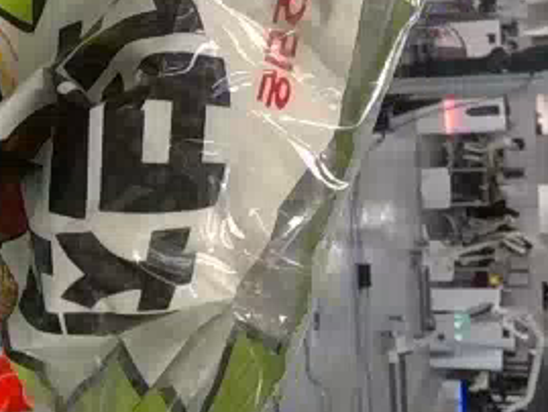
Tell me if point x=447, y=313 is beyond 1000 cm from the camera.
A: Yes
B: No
B: No
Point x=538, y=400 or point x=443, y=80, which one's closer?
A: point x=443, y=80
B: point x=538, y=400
A: point x=443, y=80
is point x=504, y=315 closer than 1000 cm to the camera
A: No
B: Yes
B: Yes
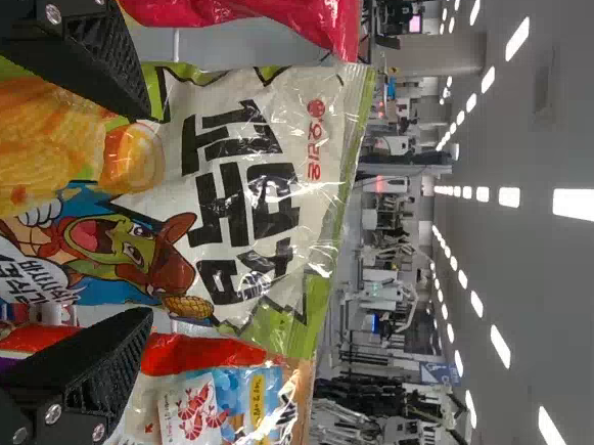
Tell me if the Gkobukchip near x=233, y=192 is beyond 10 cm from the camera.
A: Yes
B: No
A: Yes
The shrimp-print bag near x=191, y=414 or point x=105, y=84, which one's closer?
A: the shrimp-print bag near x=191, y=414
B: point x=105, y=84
B: point x=105, y=84
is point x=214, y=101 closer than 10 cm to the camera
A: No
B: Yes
A: No
